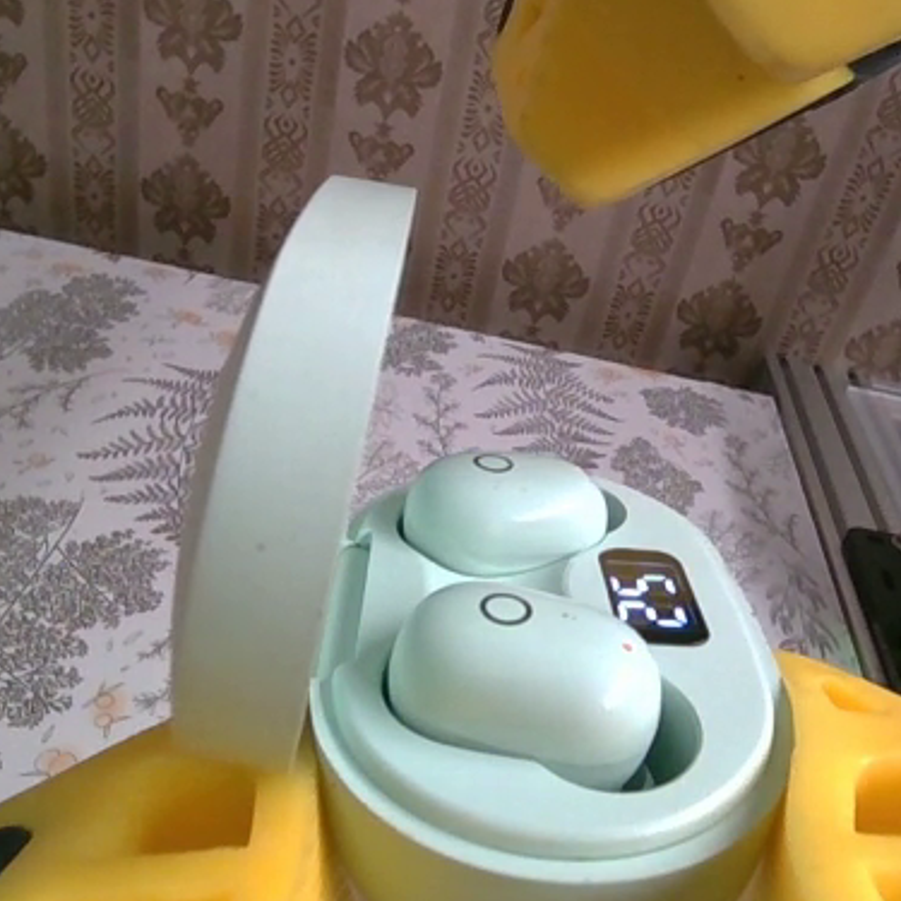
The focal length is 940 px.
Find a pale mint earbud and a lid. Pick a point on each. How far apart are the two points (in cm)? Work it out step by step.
Pale mint earbud: at (503, 669), depth ≈ 6.8 cm
Lid: at (277, 460), depth ≈ 5.7 cm
Offset across the image ≈ 2.1 cm
Depth offset = 6.8 - 5.7 = 1.1 cm
Distance = sqrt(offset across the image^2 + depth offset^2) = sqrt(2.1^2 + 1.1^2) = 2.4 cm
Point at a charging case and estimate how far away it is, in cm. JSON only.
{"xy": [476, 849], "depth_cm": 6.1}
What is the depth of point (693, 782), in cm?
6.5
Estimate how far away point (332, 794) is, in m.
0.067
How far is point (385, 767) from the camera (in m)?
0.065
